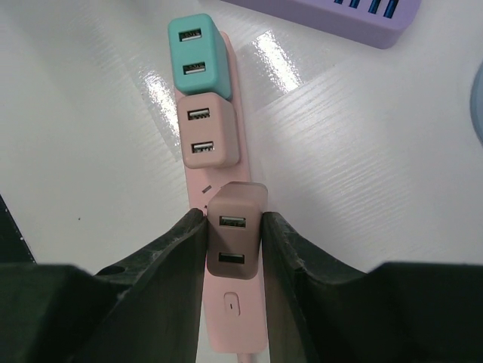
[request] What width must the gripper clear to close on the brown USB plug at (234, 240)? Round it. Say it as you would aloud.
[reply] one inch
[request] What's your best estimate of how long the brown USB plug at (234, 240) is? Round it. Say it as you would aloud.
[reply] two inches
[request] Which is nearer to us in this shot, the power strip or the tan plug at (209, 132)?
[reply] the tan plug
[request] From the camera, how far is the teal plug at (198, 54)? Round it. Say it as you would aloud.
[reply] six inches
